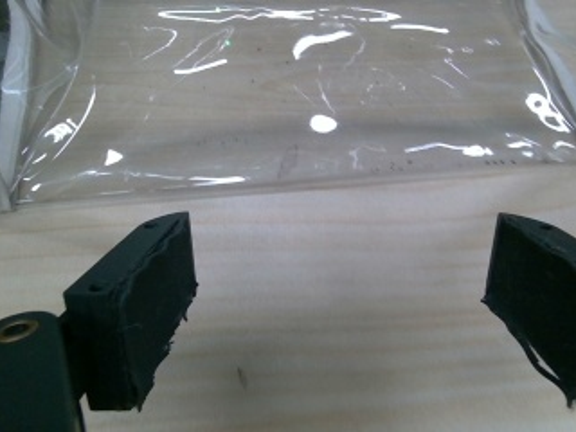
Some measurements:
**What's the distance to pixel [276, 366] from the camera position, in centimeters? Write numbers in words.**
Thirteen centimetres.

**Is pixel [377, 278] more in the foreground than pixel [497, 166]? (Y/N)**
Y.

**What's farther from the viewpoint: pixel [544, 47] or pixel [141, 148]?**
Pixel [544, 47].

**How far apart are pixel [377, 278] and pixel [209, 247] in real space, point to point, in centimeters? Write numbers in words.**
Six centimetres.

**How far off is pixel [209, 247] from whoever took this picture, in centimeters? Write numbers in words.**
Fourteen centimetres.

**Taking 8 centimetres as the threshold, is pixel [337, 85] beyond it from the camera? (Y/N)**
Y.

**Find the real distance, not the image one, between pixel [544, 47] and pixel [141, 148]. Answer in centimeters. Write numbers in words.**
Twenty centimetres.

